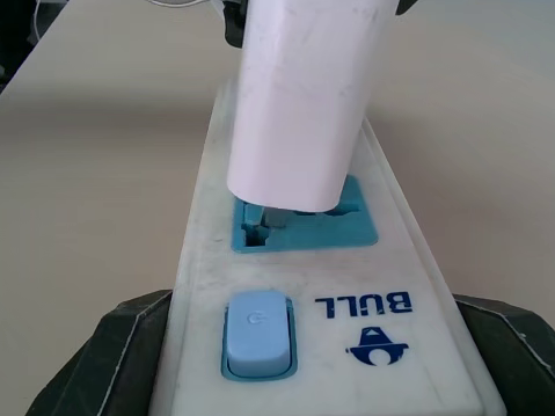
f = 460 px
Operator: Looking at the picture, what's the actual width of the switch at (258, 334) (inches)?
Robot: 0.4in
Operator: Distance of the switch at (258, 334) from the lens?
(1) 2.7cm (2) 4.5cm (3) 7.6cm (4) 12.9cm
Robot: (3) 7.6cm
